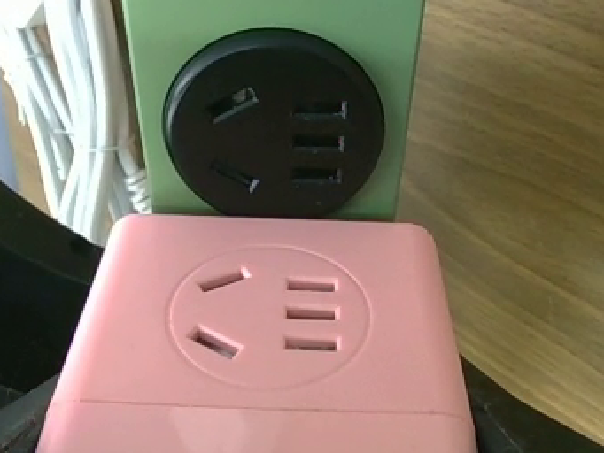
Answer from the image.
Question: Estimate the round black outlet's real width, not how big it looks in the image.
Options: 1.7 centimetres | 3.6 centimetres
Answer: 3.6 centimetres

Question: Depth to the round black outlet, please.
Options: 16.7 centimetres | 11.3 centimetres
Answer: 11.3 centimetres

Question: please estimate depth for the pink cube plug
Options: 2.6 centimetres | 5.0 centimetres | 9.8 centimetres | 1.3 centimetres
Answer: 9.8 centimetres

